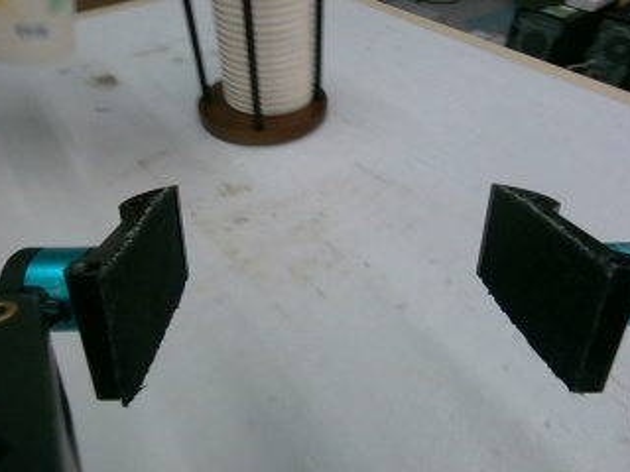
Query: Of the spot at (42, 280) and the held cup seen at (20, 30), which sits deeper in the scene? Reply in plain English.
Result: That's the held cup seen at (20, 30).
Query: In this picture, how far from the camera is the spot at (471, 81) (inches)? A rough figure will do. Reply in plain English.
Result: About 16 inches from the camera.
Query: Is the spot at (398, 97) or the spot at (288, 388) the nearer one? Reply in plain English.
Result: the spot at (288, 388)
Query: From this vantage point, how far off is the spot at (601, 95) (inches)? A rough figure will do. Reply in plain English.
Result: About 15 inches from the camera.
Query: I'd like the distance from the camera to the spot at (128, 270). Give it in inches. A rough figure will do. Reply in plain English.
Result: I'd say 3 inches.
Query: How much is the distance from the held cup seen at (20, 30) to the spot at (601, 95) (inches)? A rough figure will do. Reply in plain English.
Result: Somewhere around 18 inches.
